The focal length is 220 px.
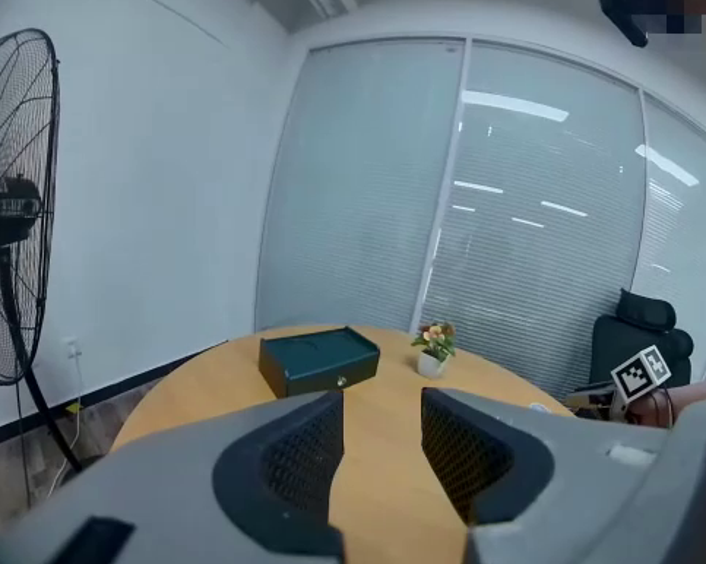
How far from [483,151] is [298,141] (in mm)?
1093

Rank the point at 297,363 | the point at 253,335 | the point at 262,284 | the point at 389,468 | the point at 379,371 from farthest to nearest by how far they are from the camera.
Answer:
the point at 262,284 → the point at 253,335 → the point at 379,371 → the point at 297,363 → the point at 389,468

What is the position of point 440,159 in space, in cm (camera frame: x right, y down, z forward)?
(42.1, -61.0, 94.8)

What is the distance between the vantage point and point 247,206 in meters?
1.34

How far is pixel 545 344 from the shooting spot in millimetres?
826

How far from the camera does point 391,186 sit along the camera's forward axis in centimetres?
106.8

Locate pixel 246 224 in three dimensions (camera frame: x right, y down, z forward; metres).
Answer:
(-0.702, -0.370, 1.374)

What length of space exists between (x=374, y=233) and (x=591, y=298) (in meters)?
1.17

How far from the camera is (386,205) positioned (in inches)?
42.82

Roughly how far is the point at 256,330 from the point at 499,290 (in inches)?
62.77

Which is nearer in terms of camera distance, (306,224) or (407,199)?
(407,199)

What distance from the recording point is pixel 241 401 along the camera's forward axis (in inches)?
15.00

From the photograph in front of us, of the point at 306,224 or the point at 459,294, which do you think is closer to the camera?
the point at 459,294

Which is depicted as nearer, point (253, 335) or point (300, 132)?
point (253, 335)

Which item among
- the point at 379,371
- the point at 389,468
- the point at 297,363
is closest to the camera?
the point at 389,468

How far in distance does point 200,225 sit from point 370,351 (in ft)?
3.98

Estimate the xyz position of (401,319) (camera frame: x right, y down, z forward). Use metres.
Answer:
(0.249, 0.197, 1.124)

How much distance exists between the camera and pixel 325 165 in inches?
47.54

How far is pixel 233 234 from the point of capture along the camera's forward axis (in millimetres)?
1323

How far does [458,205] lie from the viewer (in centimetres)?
94.3

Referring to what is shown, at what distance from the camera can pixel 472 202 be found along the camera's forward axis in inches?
35.94

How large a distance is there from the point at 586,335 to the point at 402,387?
1.06m

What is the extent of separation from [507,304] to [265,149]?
170.1 centimetres
